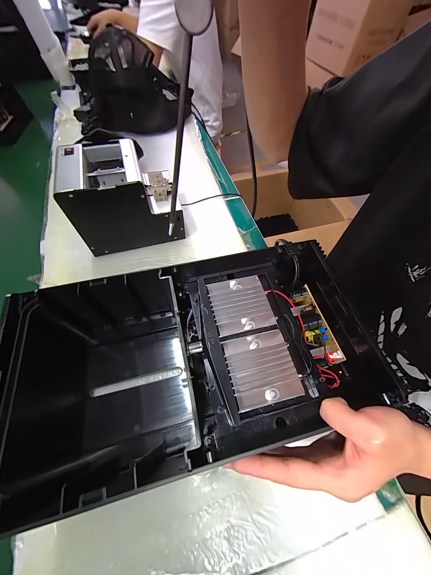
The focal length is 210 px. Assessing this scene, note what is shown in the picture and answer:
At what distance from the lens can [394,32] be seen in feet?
5.307

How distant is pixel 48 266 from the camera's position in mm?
396

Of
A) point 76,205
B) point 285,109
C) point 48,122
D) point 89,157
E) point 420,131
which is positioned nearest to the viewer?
point 420,131

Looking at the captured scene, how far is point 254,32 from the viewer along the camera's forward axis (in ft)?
0.544

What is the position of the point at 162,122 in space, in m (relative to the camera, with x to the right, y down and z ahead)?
(-0.156, -0.485, 0.628)

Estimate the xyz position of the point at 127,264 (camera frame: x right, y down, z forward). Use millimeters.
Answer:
(-170, -44, 411)

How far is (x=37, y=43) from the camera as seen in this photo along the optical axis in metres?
0.705

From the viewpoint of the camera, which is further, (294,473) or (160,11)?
(160,11)

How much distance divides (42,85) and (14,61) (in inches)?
3.79

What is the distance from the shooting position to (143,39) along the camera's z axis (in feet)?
2.282

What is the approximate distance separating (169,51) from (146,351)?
1.023 metres

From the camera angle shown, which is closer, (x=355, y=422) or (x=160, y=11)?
(x=355, y=422)

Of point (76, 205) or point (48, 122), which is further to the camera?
point (48, 122)

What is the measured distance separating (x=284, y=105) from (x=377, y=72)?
0.278 ft

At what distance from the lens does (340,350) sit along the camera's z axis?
0.241 meters

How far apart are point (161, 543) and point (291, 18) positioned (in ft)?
1.641

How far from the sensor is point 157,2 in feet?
2.172

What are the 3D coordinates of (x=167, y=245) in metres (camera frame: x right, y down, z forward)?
(-0.099, -0.087, 0.439)

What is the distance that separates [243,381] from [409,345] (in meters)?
0.188

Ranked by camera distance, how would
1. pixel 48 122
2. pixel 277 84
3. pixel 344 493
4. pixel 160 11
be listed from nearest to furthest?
pixel 344 493 < pixel 277 84 < pixel 160 11 < pixel 48 122

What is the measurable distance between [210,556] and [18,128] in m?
1.120

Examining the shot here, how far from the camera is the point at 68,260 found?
1.337 ft

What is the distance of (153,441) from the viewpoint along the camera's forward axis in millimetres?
265
